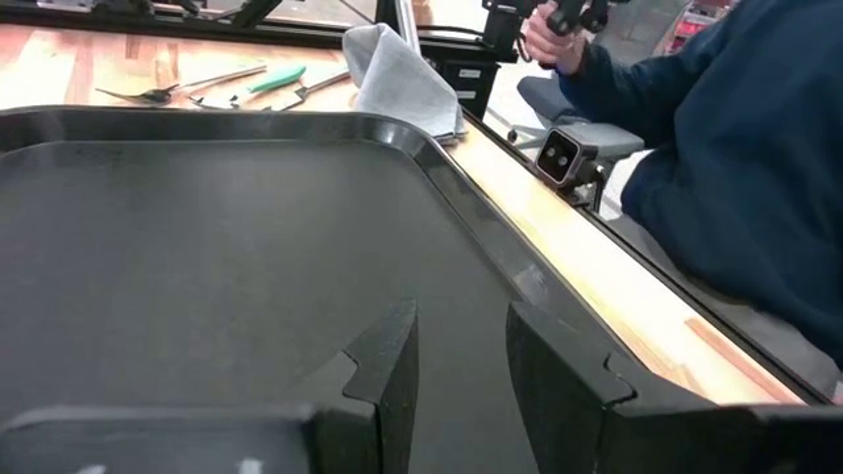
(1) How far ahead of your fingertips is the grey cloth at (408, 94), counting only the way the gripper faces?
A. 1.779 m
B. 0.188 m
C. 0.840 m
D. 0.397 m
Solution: D. 0.397 m
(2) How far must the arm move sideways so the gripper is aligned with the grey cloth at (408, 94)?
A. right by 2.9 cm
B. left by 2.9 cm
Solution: B. left by 2.9 cm
